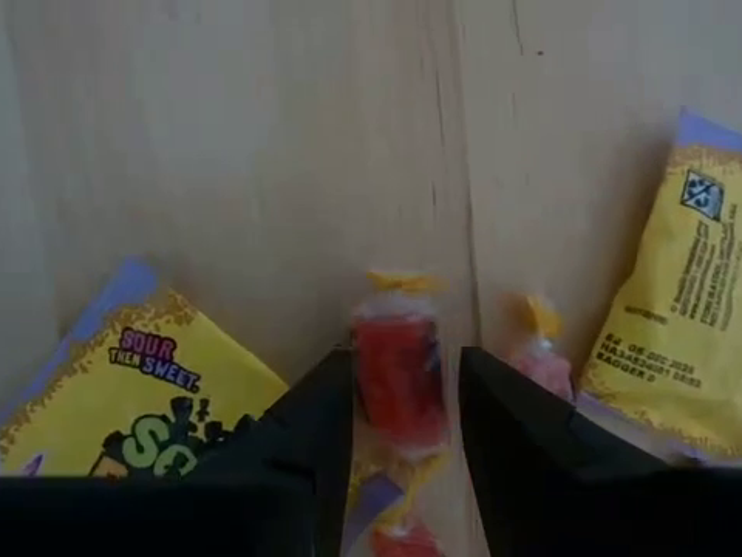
Prompt: the depth at the red wrapped sweet at pixel (398, 359)? (in inches) A rough figure will do. Answer in a sentence.
Response: The camera sees the red wrapped sweet at pixel (398, 359) at a depth of 4 inches.

